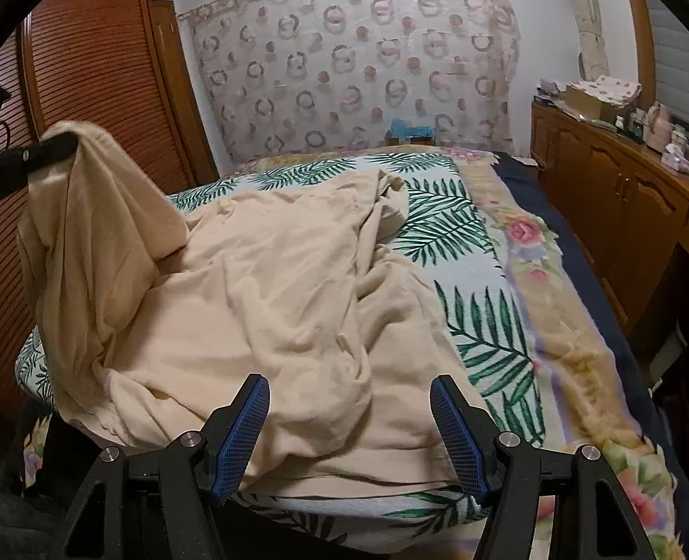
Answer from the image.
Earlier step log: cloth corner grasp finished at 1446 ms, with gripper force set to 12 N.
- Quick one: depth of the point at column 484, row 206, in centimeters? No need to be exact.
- Roughly 92 cm.
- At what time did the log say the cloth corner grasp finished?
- 1446 ms
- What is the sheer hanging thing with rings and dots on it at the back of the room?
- It is a patterned curtain.
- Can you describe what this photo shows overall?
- A robot gripper with blue-padded fingers is in front of a bed in a bedroom, where a large beige cloth is spread out with one corner lifted on the left. The bed has a white cover with green leaves and floral bedding beneath it. There is slatted brown woodwork on the left, a patterned curtain at the back and a wooden cabinet on the right.
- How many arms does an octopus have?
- Eight arms
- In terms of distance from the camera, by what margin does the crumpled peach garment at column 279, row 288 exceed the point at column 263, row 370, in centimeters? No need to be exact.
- Roughly 5 cm.
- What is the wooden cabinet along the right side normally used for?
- It is normally used for storing household things and setting items on top.
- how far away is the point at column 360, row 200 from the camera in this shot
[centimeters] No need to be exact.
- Roughly 30 cm.
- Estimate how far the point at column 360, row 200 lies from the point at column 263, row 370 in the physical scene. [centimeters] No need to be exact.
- Roughly 19 cm.
